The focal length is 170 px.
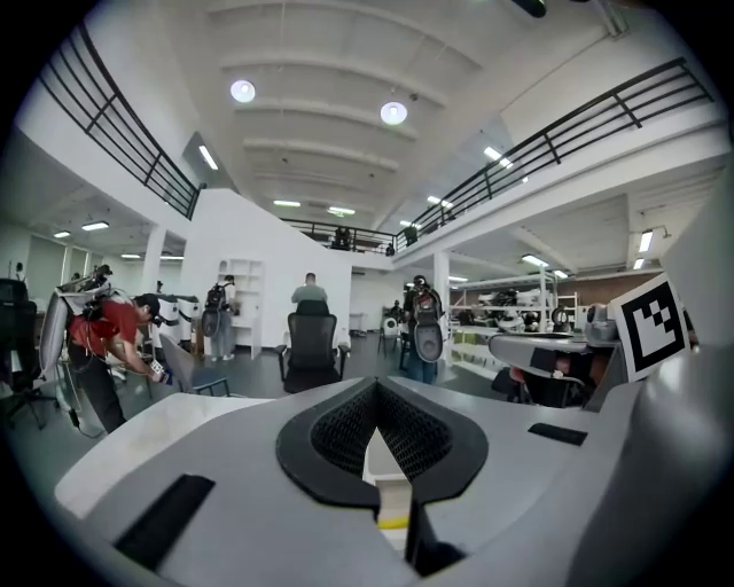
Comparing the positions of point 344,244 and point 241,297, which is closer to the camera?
point 241,297

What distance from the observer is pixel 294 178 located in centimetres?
572.5

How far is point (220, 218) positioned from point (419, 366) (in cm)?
473.1

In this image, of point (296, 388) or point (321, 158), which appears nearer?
point (296, 388)

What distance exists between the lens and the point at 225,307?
2.566m

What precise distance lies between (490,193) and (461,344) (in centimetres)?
305.7

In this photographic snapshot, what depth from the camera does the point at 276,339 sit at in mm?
3250

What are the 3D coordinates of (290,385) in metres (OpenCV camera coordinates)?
(-0.641, 0.754, 1.219)

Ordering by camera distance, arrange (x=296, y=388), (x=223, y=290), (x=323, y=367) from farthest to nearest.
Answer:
(x=223, y=290) → (x=323, y=367) → (x=296, y=388)

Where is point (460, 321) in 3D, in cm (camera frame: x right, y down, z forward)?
(194.8, 64.9, 350.3)

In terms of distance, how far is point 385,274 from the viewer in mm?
6624

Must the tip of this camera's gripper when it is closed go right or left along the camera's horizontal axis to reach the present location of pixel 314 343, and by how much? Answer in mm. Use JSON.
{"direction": "left", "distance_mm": 592}

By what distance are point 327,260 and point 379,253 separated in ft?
8.917

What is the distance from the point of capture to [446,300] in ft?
11.315

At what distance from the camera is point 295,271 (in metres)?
3.454

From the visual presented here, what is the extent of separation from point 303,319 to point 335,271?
2201 millimetres

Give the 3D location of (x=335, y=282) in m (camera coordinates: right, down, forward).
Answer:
(-0.772, -0.202, 3.737)

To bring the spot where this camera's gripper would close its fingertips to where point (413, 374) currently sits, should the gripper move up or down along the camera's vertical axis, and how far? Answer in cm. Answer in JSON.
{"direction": "down", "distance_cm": 97.3}

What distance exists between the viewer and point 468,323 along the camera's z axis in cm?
340.5

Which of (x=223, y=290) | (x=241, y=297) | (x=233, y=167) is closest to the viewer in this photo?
(x=223, y=290)

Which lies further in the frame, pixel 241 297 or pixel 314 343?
pixel 241 297

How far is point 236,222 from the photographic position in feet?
10.020

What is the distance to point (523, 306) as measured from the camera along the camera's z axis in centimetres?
192.6

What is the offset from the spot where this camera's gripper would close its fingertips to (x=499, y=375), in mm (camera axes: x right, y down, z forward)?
(1261, 775, 1275)

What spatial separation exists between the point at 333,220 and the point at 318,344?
808.9cm

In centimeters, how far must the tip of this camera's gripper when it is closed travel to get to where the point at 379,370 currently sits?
299.5

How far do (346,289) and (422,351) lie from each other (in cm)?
240.3
